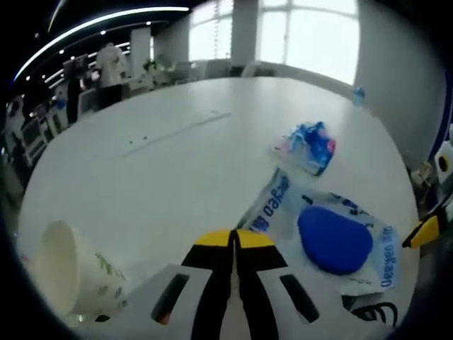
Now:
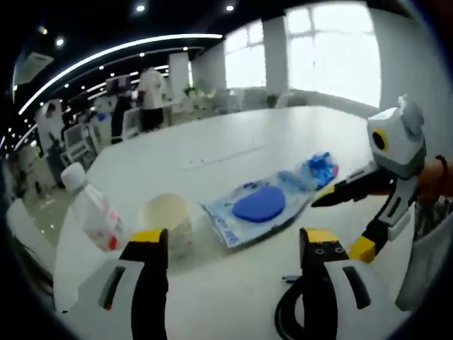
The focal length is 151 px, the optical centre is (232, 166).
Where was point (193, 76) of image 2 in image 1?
[155, 51]
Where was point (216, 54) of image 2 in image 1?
[180, 27]
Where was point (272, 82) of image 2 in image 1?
[238, 54]
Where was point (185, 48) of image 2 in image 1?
[148, 22]
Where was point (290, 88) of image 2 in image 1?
[258, 61]
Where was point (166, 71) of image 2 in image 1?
[128, 49]
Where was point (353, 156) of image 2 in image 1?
[342, 131]
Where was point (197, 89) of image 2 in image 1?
[156, 63]
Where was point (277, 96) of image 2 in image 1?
[243, 67]
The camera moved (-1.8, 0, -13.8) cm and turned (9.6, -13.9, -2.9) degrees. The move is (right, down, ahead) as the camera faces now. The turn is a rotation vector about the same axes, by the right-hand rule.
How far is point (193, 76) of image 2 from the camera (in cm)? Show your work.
Same point in image 1: (155, 51)
Lens distortion: too large to triangulate
Depth ≈ 507.4 cm
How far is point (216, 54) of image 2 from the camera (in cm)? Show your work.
Same point in image 1: (180, 27)
Lens distortion: too large to triangulate
Depth ≈ 397.4 cm
